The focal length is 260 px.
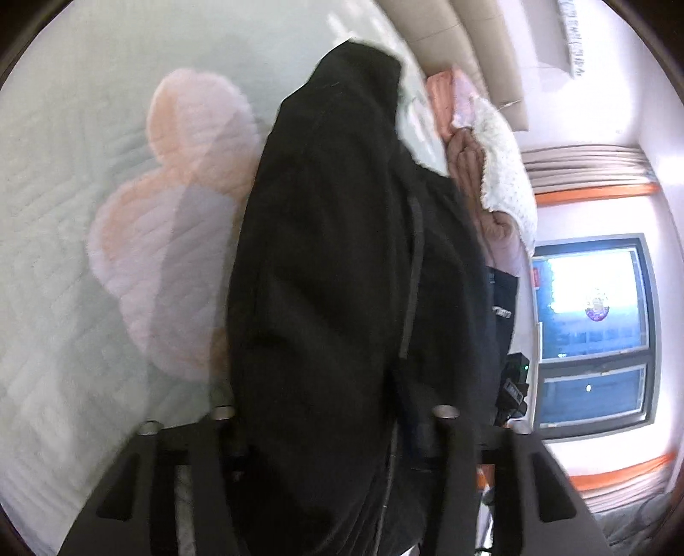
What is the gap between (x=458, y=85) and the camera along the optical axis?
87.6 centimetres

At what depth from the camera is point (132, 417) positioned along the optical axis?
7.0 centimetres

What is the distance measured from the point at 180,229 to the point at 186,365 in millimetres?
58

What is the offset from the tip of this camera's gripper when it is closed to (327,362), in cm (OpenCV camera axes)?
(-0.3, -1.1, -4.2)

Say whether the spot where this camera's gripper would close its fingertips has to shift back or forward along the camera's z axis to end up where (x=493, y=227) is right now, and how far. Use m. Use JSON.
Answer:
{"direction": "forward", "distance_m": 0.642}

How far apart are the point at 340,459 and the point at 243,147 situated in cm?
15.9

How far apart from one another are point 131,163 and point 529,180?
7.885 feet

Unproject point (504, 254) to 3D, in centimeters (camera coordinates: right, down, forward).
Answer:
(67.9, -15.6, 91.4)

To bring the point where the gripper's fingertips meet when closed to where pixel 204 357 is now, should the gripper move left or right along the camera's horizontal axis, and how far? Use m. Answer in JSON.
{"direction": "left", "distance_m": 0.058}

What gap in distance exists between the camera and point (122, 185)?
74 millimetres

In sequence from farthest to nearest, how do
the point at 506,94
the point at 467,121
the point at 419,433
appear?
the point at 506,94 > the point at 467,121 > the point at 419,433

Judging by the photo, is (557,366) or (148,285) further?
(557,366)

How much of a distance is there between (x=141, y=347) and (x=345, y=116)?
0.464 ft

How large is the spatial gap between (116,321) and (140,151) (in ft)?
0.238

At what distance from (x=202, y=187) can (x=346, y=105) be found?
0.085 meters

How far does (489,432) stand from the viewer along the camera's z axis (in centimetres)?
6.8

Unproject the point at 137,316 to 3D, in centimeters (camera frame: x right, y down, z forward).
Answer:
(-7.6, 0.9, 8.0)

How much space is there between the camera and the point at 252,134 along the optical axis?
13.3 cm

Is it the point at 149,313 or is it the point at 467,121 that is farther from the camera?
the point at 467,121

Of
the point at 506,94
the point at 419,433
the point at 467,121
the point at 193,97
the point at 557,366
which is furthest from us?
the point at 557,366

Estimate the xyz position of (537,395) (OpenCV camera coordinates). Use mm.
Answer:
(1520, 785, 1470)

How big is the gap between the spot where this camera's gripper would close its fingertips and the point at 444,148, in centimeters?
111.5

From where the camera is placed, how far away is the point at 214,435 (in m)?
0.065

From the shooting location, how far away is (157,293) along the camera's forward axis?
0.289ft

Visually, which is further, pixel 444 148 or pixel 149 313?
pixel 444 148

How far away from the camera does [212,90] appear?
10.6 centimetres

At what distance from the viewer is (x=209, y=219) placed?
0.363 ft
